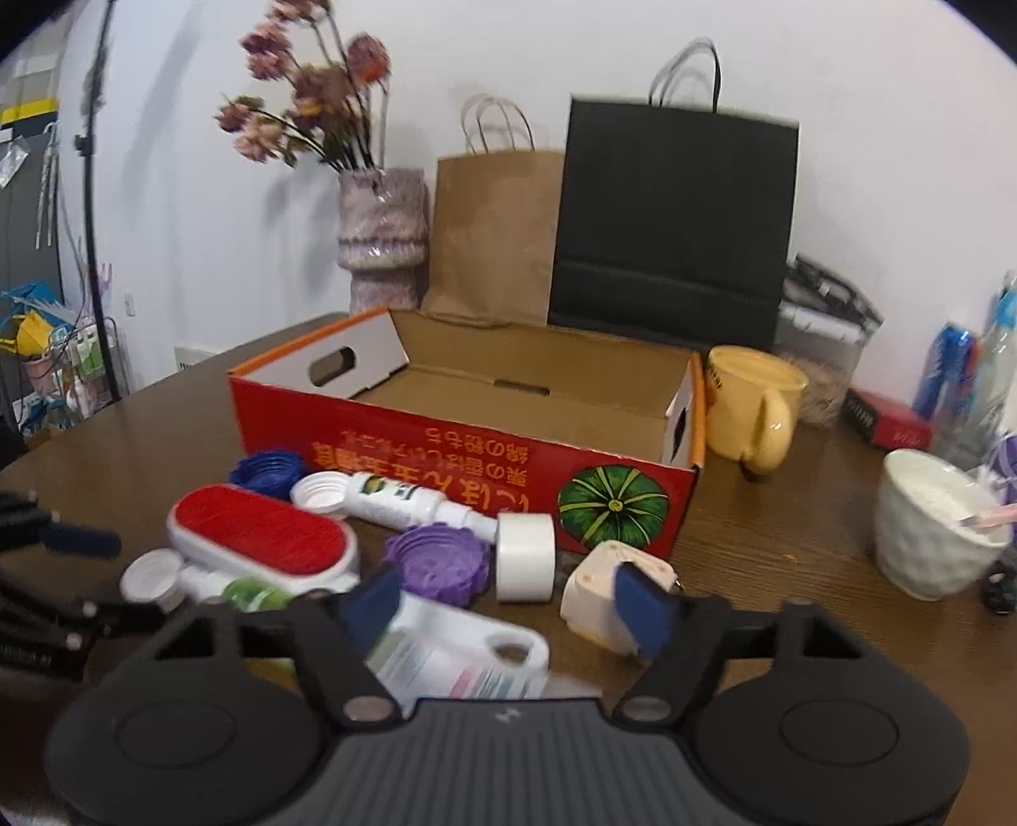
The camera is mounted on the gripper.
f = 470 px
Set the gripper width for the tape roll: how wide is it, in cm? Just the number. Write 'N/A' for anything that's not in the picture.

2.8

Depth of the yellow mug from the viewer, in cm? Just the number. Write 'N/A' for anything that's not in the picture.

34.9

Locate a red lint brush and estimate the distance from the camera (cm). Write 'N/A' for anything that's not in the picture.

[255, 541], 21.9 cm

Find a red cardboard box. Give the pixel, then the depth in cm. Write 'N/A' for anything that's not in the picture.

[445, 464], 27.1 cm

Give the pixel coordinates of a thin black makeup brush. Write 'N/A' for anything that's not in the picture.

N/A

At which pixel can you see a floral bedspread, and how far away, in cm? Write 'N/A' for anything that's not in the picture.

N/A

